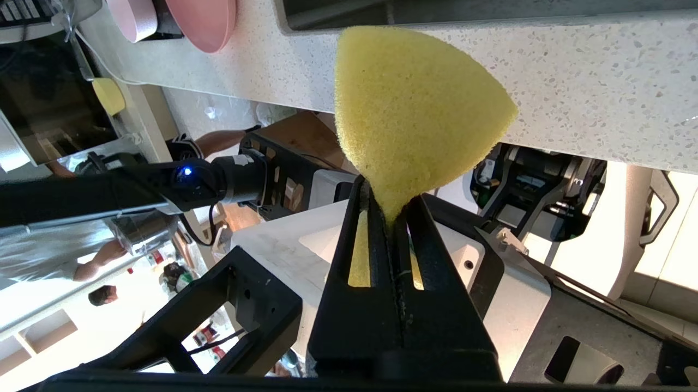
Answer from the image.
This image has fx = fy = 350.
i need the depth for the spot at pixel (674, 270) ~40.0 inches.
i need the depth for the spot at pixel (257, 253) ~12.0 inches.
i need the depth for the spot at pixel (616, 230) ~35.4 inches.
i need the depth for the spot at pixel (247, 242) ~12.4 inches.
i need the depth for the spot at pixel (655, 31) ~8.6 inches.
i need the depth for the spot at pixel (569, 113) ~10.6 inches.
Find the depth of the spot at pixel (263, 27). ~18.7 inches.
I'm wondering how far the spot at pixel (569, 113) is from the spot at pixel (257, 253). ~10.9 inches.
